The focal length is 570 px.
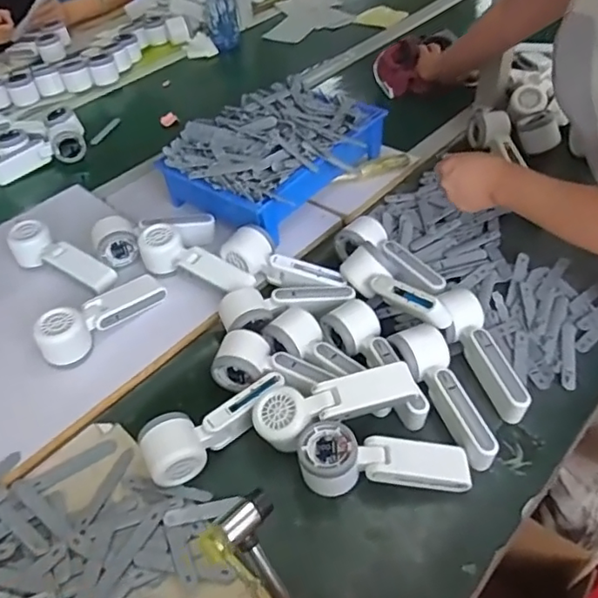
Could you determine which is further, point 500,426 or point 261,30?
point 261,30

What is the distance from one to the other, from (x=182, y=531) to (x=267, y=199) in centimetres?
40.1

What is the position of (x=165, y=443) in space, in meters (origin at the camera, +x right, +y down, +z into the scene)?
(-0.134, 0.145, 0.571)

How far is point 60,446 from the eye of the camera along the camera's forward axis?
1.985ft

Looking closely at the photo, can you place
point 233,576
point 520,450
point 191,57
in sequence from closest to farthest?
point 233,576, point 520,450, point 191,57

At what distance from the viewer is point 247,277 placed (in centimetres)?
72.0

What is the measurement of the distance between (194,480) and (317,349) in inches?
7.48

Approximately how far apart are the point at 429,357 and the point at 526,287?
0.639 ft

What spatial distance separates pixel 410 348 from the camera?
62.5cm

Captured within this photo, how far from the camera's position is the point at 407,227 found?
818mm

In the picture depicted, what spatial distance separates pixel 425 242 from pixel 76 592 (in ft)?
1.912

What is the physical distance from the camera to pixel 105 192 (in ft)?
2.920

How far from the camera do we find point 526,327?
0.689 m

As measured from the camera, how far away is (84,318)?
0.664 metres

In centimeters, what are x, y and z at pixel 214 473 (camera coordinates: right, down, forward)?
(-8.8, 18.1, 59.3)

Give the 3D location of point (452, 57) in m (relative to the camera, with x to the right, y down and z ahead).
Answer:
(0.265, -0.419, 0.995)

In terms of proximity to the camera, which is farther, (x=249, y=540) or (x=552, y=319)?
(x=552, y=319)

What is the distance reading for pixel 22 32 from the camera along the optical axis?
4.329 ft

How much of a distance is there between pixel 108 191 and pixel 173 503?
20.79 inches

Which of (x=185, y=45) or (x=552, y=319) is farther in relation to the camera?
(x=185, y=45)

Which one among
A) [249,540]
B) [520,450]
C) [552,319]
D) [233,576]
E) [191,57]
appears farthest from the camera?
[191,57]

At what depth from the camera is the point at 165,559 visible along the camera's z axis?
1.734 feet

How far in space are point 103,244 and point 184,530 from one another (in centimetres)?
38.7
